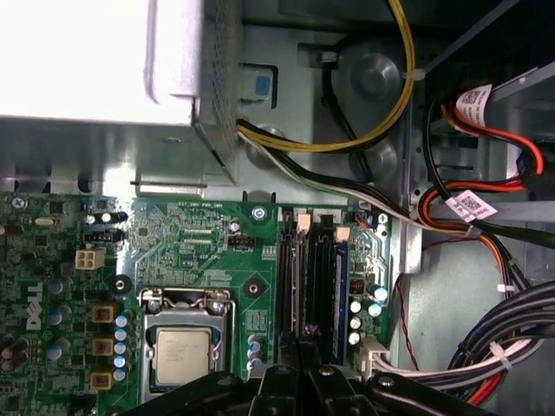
How far is the motherboard @ <200, 243> from where the picture was taken (millimetres)? Answer in a sentence. The distance between the lens and the motherboard @ <200, 243> is 197 mm.
Camera distance of the spot at <23, 387> (millimetres)? Answer in a sentence. The camera is separated from the spot at <23, 387> by 190 mm.
How far is the spot at <500, 289> from me, looking through this camera (millimetres)? Answer in a sentence. The spot at <500, 289> has a depth from the camera of 168 mm.
Depth comparison between the spot at <266, 400> and the spot at <62, 297>: which is farther? Answer in a sentence. When the spot at <266, 400> and the spot at <62, 297> are compared by camera distance, the farther is the spot at <62, 297>.
Is the camera more than 100 mm away from the spot at <437, 275>? Return a boolean. true
From where this photo was taken, how far away is the spot at <328, 197> (millimetres)? Answer in a sentence. Relative to the camera, the spot at <328, 197> sits at a depth of 210 mm.
